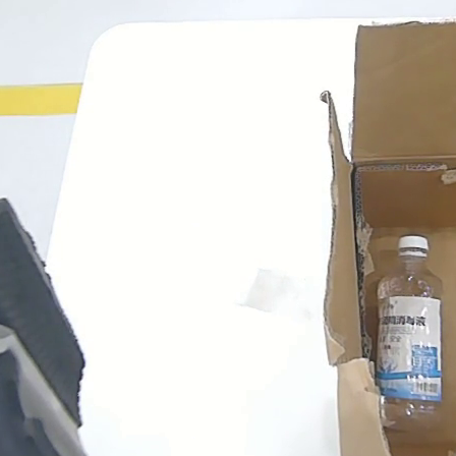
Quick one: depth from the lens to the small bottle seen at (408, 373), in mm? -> 428
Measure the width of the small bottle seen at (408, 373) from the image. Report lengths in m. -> 0.054
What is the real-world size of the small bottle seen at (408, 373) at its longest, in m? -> 0.182
